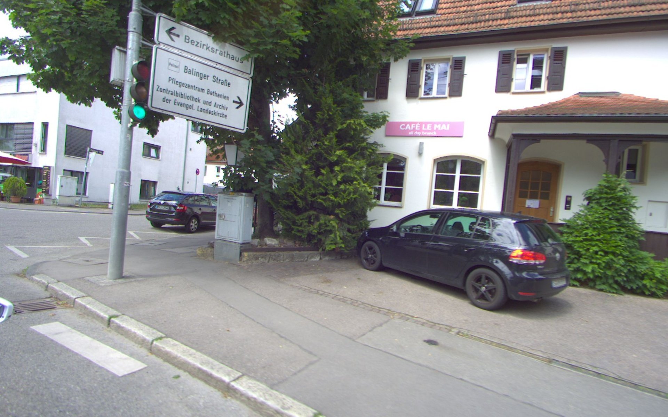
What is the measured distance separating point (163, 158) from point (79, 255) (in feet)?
65.9

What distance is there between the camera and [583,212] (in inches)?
281

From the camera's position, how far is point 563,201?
342 inches

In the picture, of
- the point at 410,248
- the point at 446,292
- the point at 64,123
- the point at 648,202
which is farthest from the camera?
the point at 64,123

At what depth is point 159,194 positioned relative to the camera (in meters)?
25.0

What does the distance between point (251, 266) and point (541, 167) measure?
25.5ft

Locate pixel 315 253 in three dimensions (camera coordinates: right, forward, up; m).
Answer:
(-0.45, 7.86, -0.79)

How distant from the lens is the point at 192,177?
27.7 meters

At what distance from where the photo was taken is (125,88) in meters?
5.09

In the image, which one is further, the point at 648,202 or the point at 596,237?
the point at 648,202

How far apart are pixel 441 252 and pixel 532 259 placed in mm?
1355

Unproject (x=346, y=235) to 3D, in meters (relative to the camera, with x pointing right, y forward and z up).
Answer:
(0.26, 8.33, -0.40)

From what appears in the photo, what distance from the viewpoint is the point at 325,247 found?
26.1ft

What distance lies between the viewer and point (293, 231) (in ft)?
26.3

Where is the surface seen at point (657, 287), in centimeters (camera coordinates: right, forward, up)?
(624, 666, -131)

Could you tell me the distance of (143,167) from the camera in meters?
23.6

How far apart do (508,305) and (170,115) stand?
612 cm

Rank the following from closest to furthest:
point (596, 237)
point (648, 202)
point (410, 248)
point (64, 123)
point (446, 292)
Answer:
point (446, 292) → point (410, 248) → point (596, 237) → point (648, 202) → point (64, 123)

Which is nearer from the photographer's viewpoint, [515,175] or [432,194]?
[515,175]

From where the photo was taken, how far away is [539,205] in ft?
29.9

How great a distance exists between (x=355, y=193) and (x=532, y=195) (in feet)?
16.6

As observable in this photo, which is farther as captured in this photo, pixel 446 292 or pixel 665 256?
pixel 665 256

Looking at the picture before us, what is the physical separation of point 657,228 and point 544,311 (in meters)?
5.10
